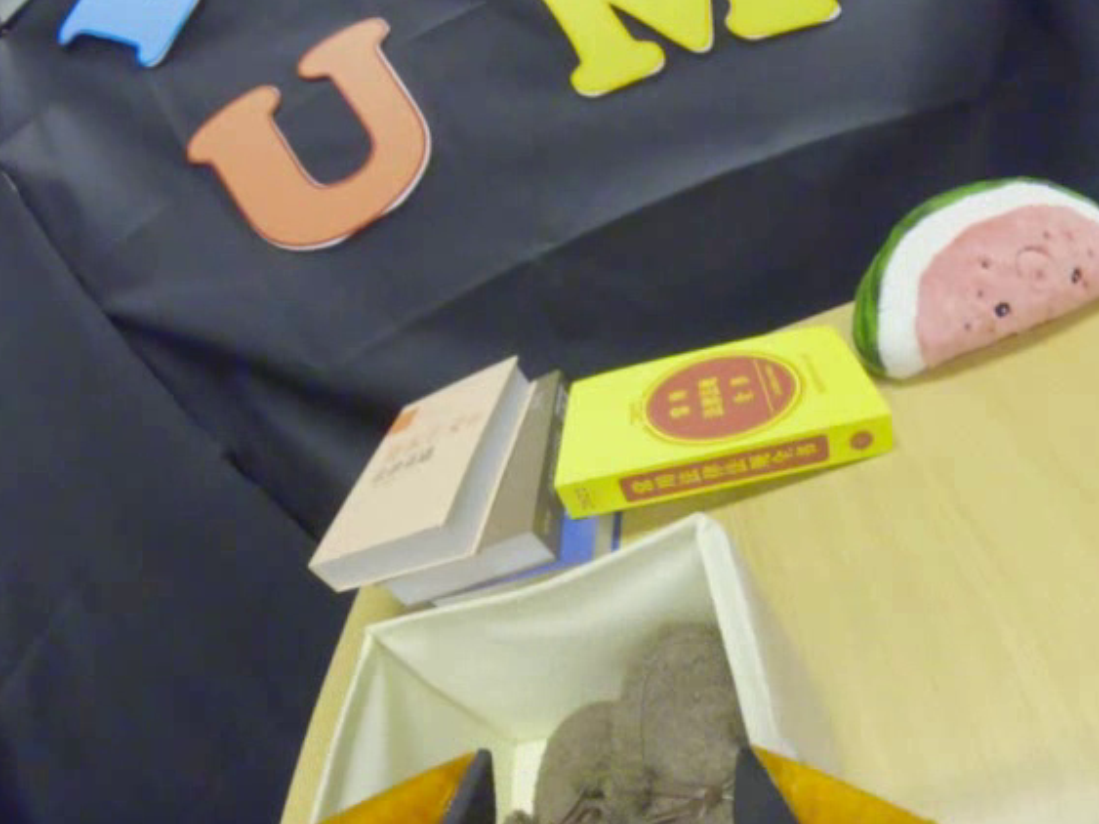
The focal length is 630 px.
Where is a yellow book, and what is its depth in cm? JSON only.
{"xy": [744, 411], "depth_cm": 51.1}
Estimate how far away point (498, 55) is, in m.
0.573
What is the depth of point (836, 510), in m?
0.464
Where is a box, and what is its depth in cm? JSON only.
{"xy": [485, 664], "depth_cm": 32.3}
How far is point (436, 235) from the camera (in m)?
0.716
